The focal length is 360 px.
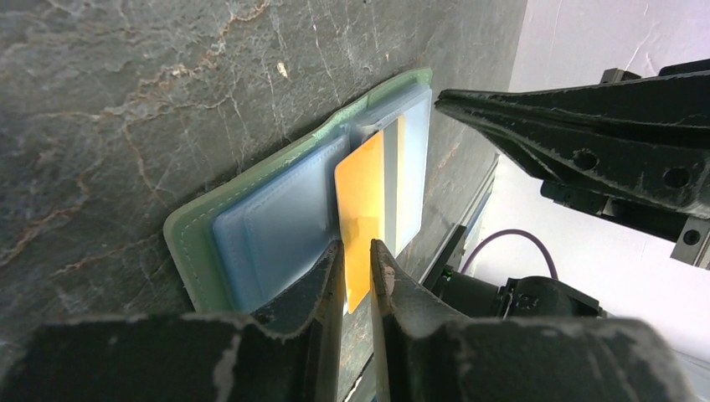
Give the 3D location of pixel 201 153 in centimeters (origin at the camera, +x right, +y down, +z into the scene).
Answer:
(-4.2, -1.3, 9.5)

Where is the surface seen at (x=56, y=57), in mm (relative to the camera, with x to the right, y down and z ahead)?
(-53, -25, 63)

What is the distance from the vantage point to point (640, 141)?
14.0 cm

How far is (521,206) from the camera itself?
633 millimetres

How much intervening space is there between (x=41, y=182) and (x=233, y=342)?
0.060m

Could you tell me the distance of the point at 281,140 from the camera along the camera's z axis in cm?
12.1

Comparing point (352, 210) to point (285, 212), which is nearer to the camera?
point (285, 212)

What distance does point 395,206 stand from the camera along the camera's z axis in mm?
194

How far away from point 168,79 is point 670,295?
0.747 m

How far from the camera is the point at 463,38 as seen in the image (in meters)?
0.263

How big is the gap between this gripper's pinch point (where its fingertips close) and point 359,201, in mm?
20

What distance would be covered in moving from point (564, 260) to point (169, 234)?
0.684m

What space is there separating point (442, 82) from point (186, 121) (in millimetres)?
200

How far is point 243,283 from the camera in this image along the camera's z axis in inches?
4.50

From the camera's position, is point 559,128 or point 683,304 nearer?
point 559,128

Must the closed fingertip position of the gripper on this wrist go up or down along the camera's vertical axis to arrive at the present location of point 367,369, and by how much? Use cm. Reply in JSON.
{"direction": "down", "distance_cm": 11.1}

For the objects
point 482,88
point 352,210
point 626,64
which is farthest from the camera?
point 626,64

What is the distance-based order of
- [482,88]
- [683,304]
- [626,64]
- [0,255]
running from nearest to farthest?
[0,255] → [482,88] → [626,64] → [683,304]

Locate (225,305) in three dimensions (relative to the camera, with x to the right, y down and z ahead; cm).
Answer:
(-4.3, 3.3, 11.4)

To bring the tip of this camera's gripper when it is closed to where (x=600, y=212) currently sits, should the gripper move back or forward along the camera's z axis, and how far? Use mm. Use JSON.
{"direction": "forward", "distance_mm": 27}

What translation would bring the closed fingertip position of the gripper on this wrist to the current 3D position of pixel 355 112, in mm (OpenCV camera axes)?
(0, -56, 3)

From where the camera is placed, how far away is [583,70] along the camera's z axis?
0.487 meters

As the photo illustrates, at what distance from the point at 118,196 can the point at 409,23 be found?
15.4 centimetres

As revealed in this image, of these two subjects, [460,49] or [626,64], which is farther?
[626,64]

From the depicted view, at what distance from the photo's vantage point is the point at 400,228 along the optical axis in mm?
210

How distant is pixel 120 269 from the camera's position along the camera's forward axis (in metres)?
0.084
